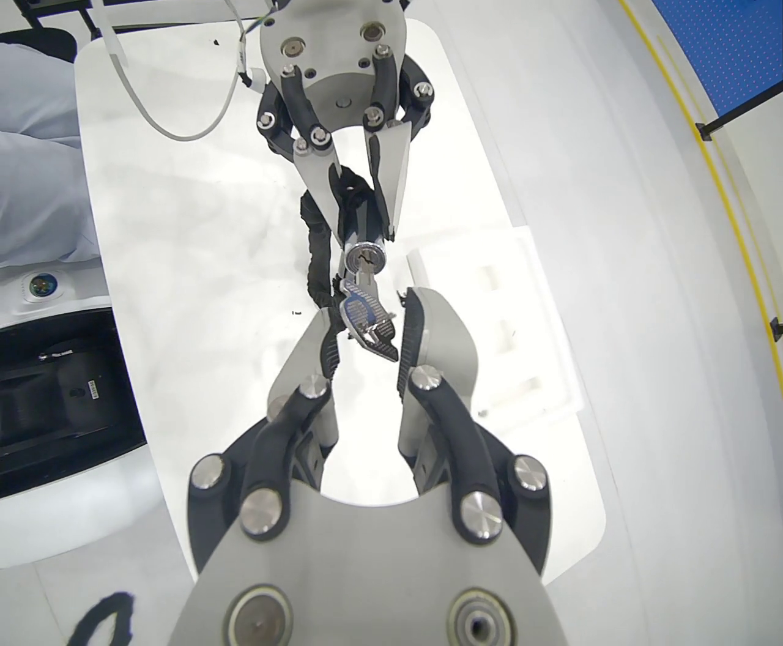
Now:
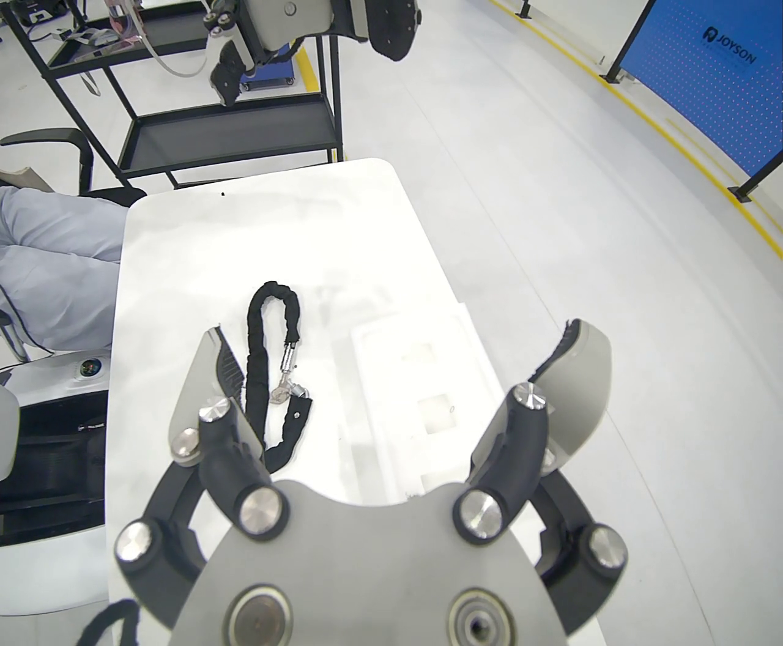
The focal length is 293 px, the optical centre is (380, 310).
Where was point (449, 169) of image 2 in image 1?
[445, 49]
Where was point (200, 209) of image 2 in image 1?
[185, 64]
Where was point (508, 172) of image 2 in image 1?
[506, 65]
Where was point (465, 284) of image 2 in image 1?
hidden
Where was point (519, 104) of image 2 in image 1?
out of view
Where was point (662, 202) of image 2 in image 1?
[640, 129]
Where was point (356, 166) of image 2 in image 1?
hidden
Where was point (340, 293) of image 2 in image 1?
hidden
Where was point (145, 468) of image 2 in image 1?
[196, 410]
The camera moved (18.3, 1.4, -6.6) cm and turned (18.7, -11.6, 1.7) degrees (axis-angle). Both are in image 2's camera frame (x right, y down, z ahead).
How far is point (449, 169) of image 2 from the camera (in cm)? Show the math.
Match in image 1: (445, 49)
Lens distortion: too large to triangulate
Depth ≈ 161.8 cm
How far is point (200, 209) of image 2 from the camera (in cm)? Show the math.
Match in image 1: (185, 64)
Lens distortion: too large to triangulate
Depth ≈ 60.7 cm
